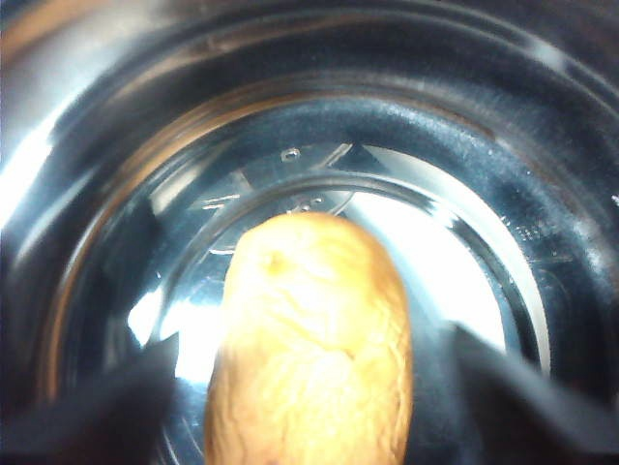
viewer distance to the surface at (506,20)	9.6 centimetres.
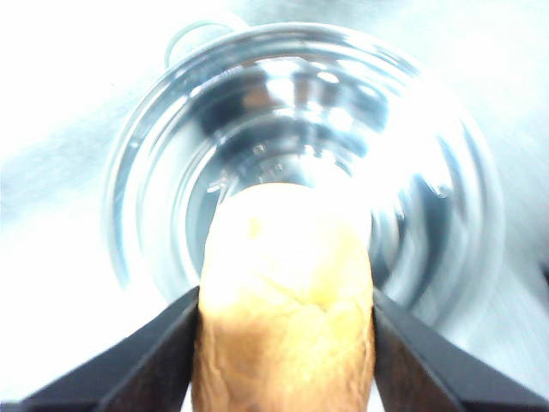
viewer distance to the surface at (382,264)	29.0 centimetres.
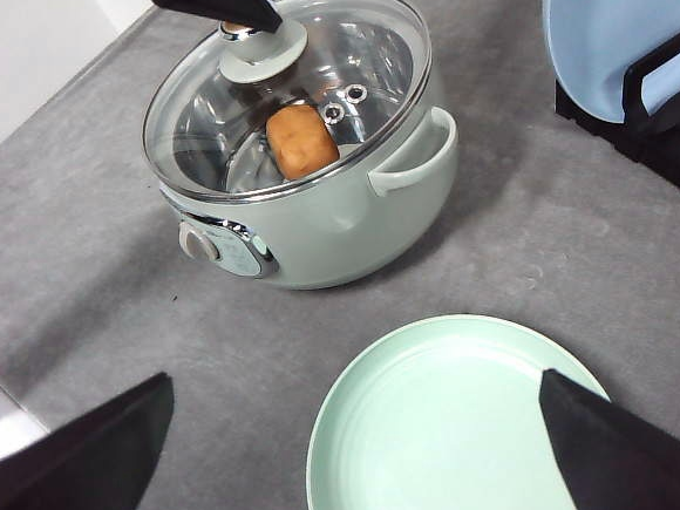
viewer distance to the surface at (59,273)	59.0 centimetres.
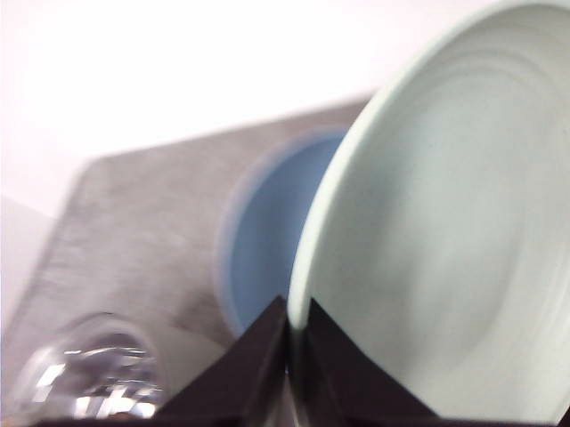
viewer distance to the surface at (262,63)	53.4 centimetres.
